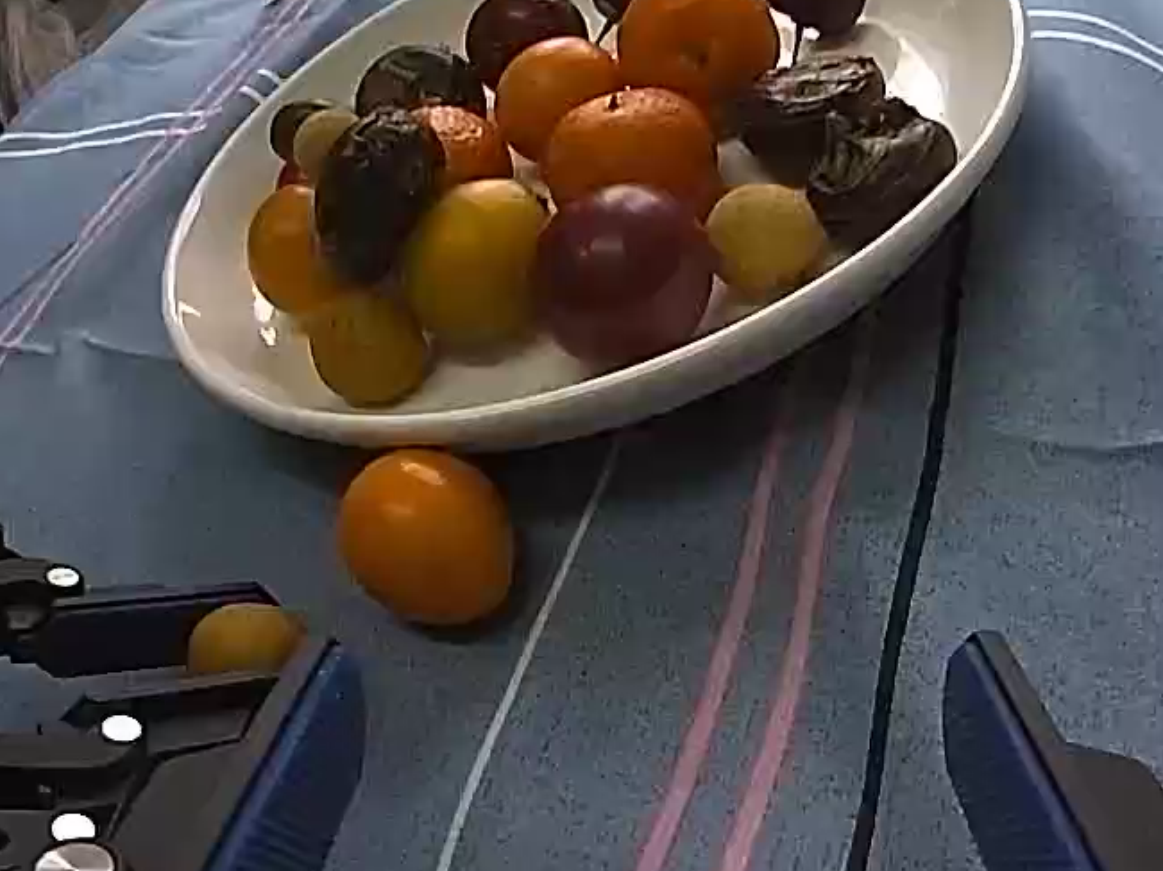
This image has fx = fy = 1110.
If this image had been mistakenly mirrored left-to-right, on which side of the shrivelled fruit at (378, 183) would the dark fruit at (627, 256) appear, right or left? Left.
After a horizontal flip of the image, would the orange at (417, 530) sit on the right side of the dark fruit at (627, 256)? Yes.
